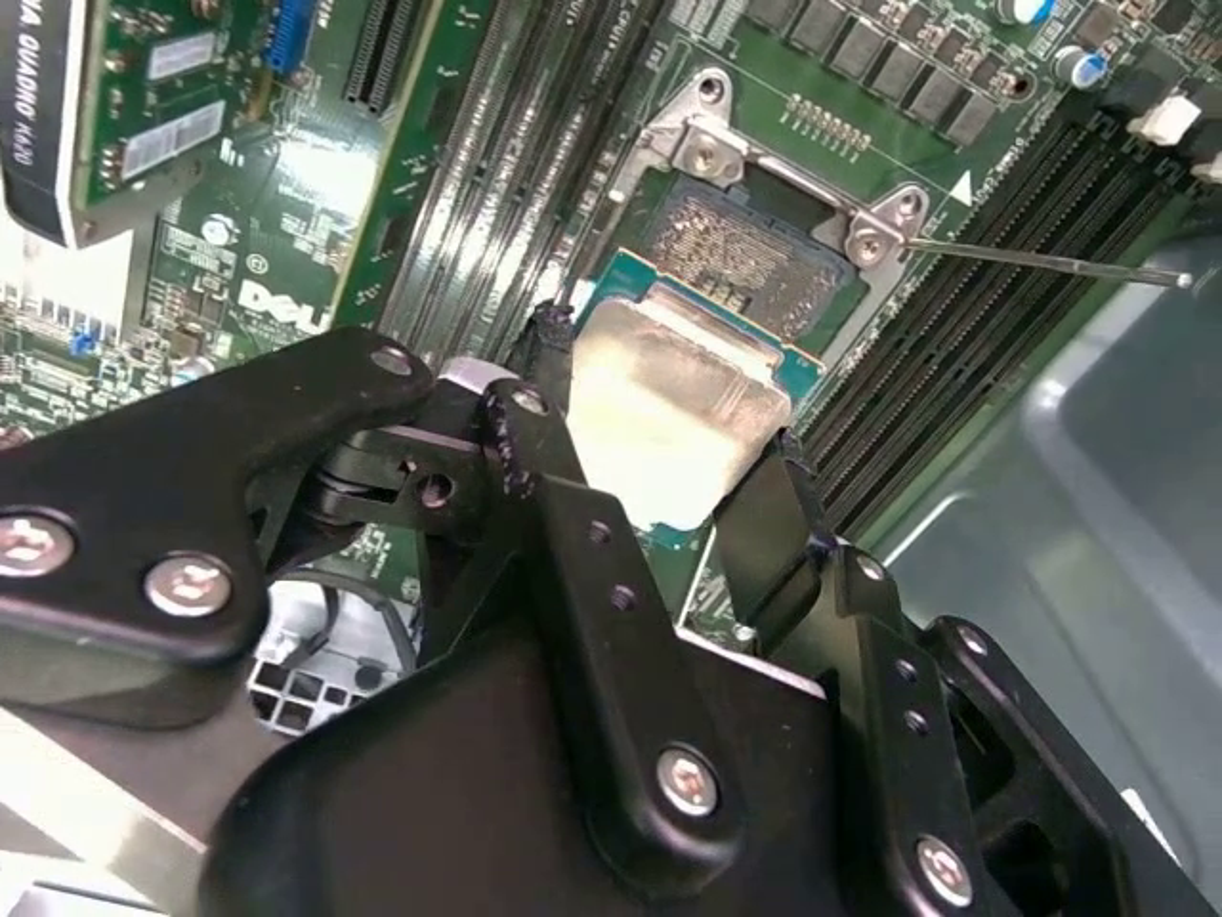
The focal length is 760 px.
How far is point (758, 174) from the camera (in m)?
0.18
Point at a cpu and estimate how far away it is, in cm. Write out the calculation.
Location: (674, 392)
Edge pixels: (571, 350), (754, 460)
Apparent size = sqrt((754 - 571)**2 + (460 - 350)**2) = 214 px
Actual size ~ 4.2 cm
Distance = focal length * actual size / apparent size = 760 * 4.2 / 214 = 14.9 cm
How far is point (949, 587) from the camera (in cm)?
21.3
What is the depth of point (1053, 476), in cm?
19.5
